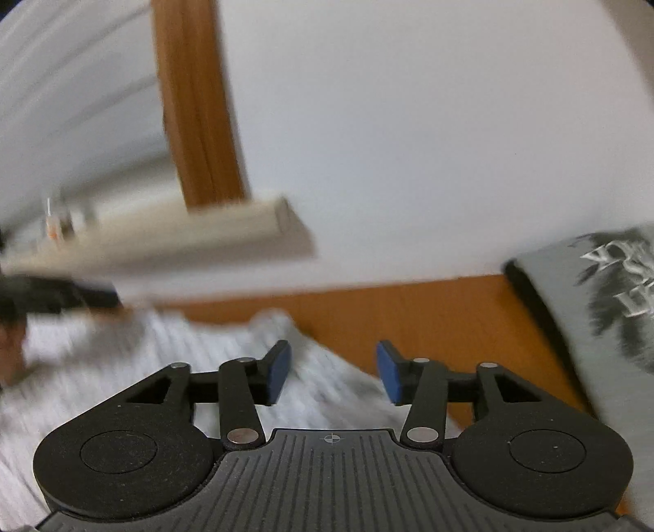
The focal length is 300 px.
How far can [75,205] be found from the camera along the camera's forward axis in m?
0.392

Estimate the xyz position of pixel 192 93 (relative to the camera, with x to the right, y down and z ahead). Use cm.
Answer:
(-13.5, -17.2, 23.2)

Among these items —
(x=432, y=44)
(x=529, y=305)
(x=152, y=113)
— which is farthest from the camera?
(x=152, y=113)

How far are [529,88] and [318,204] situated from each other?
261 millimetres

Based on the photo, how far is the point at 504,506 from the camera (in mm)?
34

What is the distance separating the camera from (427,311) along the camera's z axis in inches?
11.09

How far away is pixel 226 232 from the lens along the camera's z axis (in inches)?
10.94

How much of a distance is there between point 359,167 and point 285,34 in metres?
0.150

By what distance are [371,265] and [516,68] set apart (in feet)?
0.890

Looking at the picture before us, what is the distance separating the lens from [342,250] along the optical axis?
0.323 meters

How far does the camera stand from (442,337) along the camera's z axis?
249 mm

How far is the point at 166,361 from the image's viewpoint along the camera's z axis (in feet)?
0.748

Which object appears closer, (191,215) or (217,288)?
(191,215)

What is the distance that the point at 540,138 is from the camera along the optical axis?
24.8 cm

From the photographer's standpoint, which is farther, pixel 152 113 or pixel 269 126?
pixel 152 113

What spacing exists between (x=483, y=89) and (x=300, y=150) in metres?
0.192

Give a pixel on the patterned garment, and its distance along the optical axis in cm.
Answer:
[123,368], 22.7 cm

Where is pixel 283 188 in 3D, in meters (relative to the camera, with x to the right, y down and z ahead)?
(-0.050, -0.085, 0.290)
